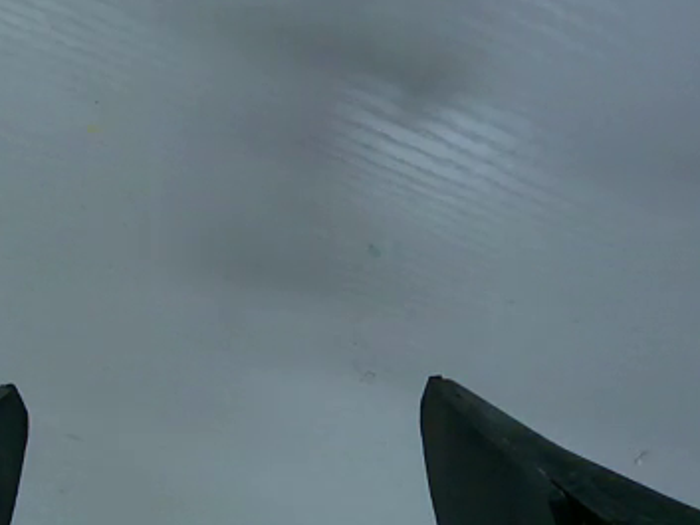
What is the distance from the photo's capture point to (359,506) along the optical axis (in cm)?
27.4

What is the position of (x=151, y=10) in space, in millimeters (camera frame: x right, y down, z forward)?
(-46, -59, 181)

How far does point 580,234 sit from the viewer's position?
0.698 feet

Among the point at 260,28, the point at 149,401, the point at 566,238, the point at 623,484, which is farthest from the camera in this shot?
the point at 149,401

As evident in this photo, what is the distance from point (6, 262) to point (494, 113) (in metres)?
0.141

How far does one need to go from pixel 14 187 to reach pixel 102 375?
0.069 metres

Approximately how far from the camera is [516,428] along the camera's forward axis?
118 mm

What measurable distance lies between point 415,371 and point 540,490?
0.147 metres

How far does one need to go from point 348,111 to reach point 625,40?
0.064 meters

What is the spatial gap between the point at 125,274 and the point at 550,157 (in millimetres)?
119

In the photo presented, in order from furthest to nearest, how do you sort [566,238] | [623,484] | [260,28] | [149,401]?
[149,401] > [566,238] > [260,28] > [623,484]

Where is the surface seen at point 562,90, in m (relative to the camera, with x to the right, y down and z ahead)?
(0.049, -0.040, 0.191)

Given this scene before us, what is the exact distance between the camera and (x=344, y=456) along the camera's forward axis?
0.261 meters

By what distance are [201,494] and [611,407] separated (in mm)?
140

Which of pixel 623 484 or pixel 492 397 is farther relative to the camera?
pixel 492 397

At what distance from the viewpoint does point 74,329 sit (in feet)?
0.766

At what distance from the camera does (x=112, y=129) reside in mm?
197

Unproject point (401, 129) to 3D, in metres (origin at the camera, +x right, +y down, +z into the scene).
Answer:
(0.012, -0.032, 0.197)

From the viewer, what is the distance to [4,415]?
0.129 meters

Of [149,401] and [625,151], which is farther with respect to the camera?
[149,401]

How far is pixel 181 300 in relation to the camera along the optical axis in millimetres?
227

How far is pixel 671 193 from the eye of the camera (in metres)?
0.206

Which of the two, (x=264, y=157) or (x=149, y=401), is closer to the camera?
(x=264, y=157)
